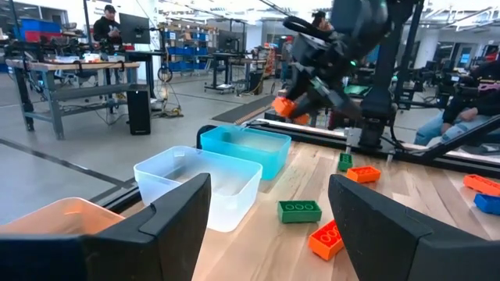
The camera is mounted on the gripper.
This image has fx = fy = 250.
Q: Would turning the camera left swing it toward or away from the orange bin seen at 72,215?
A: Toward
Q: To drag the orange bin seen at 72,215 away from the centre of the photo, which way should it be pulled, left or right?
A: Left
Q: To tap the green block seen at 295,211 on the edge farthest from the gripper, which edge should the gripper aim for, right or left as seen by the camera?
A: Right
